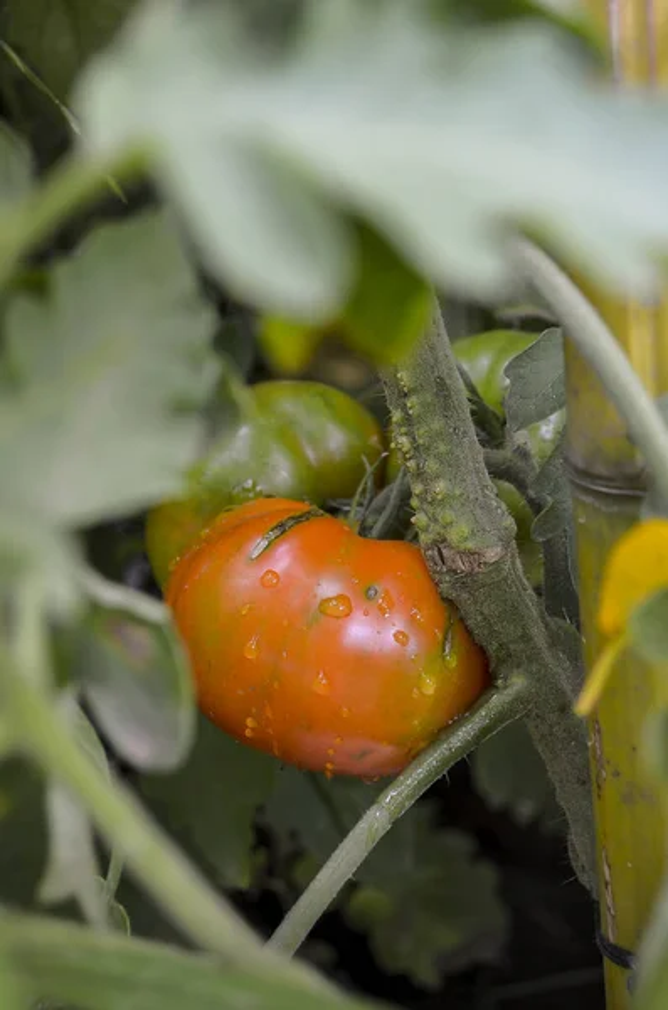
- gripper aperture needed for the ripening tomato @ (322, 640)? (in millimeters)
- 78 mm
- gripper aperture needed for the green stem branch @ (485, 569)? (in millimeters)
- 19 mm
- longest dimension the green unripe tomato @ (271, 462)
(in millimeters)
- 75 mm
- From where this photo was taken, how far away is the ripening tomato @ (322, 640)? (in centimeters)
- 40.3 cm
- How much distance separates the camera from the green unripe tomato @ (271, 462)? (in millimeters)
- 491 mm
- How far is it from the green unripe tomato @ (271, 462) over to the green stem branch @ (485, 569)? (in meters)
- 0.112 m
